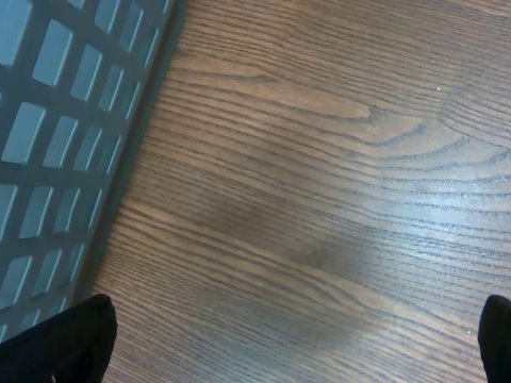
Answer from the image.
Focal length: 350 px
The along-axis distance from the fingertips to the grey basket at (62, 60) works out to 8.7 centimetres.
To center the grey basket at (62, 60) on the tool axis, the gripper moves 9.9 centimetres to the left and 5.9 centimetres up.
